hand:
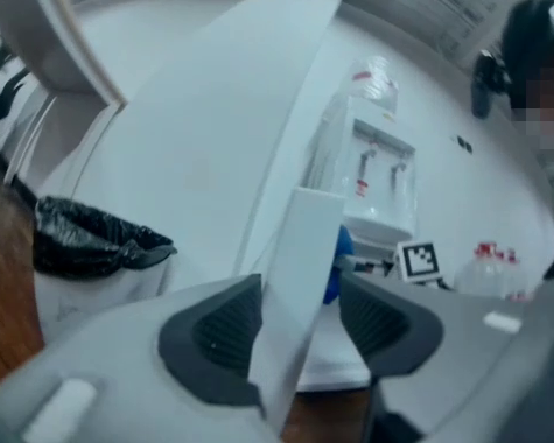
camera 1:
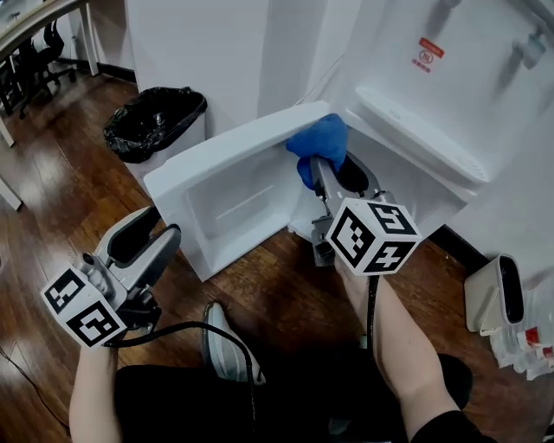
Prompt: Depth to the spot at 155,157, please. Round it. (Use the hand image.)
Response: Around 40 centimeters.

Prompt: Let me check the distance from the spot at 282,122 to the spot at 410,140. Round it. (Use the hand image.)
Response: Around 41 centimeters.

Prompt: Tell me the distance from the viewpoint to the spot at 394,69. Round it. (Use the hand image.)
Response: Around 86 centimeters.

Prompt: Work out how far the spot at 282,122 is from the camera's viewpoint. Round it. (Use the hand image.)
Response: Around 45 centimeters.

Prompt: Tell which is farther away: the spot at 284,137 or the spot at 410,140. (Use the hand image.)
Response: The spot at 284,137.

